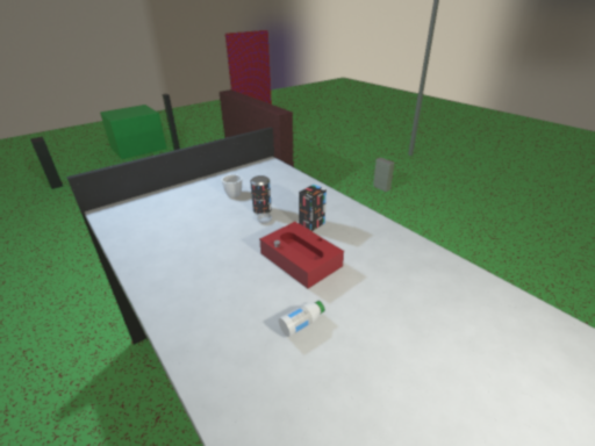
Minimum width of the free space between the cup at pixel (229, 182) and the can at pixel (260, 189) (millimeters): 99 mm
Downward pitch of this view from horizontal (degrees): 33°
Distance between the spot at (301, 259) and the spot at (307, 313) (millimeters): 172 mm
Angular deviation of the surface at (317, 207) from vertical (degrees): 0°
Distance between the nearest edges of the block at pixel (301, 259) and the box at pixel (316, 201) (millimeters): 48 mm
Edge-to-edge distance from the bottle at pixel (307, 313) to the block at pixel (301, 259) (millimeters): 71 mm
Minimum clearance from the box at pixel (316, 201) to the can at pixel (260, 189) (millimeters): 130 mm
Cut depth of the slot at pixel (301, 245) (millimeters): 24 mm
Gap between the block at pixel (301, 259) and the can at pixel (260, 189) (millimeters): 161 mm
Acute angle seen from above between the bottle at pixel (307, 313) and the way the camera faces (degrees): 54°
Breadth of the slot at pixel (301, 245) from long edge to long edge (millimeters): 47 mm
